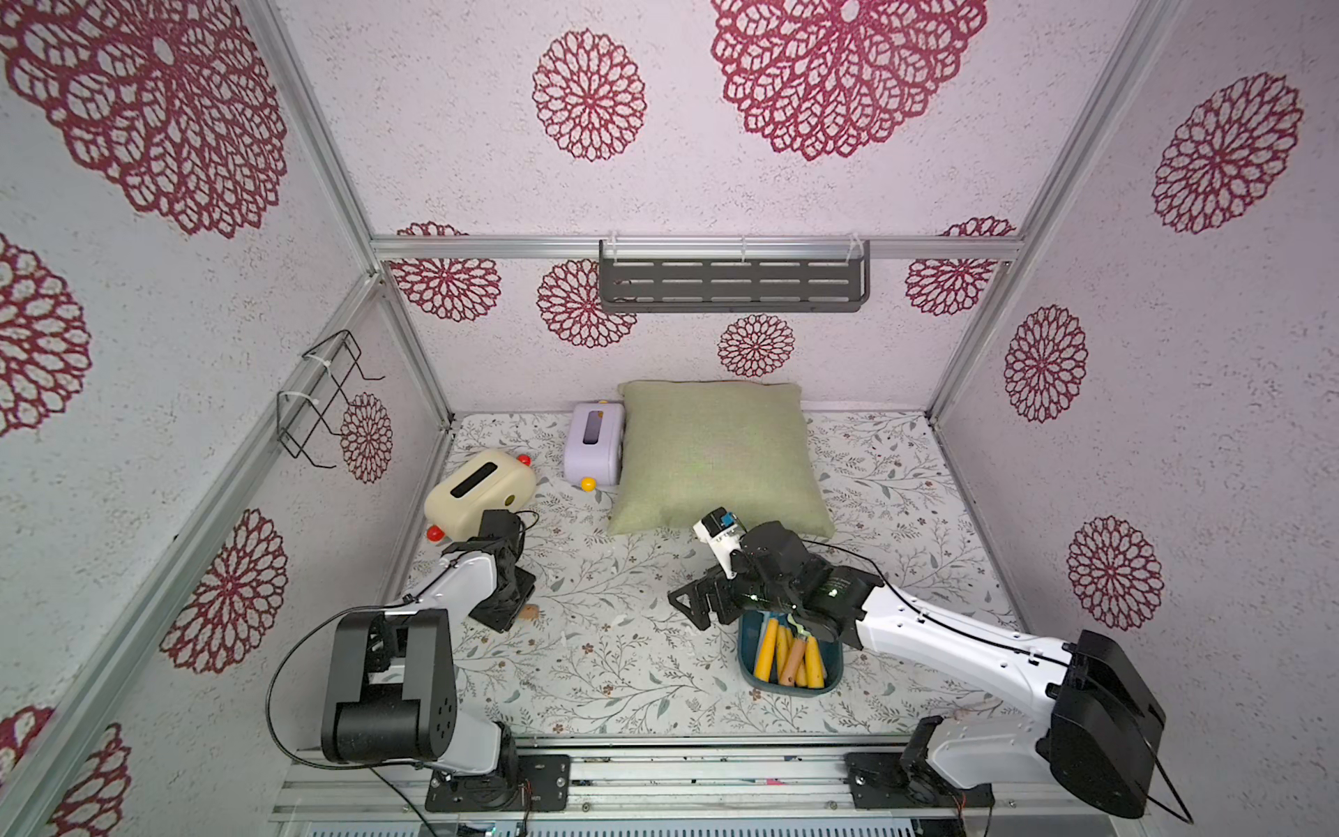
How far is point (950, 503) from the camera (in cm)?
108.3
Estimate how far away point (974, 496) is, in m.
1.15
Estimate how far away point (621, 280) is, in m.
1.02
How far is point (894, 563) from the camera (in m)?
0.99
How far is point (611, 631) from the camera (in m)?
0.91
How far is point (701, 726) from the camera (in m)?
0.81
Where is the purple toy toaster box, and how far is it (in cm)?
(596, 435), 106.7 cm
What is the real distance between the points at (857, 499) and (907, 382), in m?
0.35
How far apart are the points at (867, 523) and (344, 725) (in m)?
0.92
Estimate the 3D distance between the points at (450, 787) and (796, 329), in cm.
101.4
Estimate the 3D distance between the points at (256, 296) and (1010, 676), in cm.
98.5
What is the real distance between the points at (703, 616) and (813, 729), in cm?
29.6
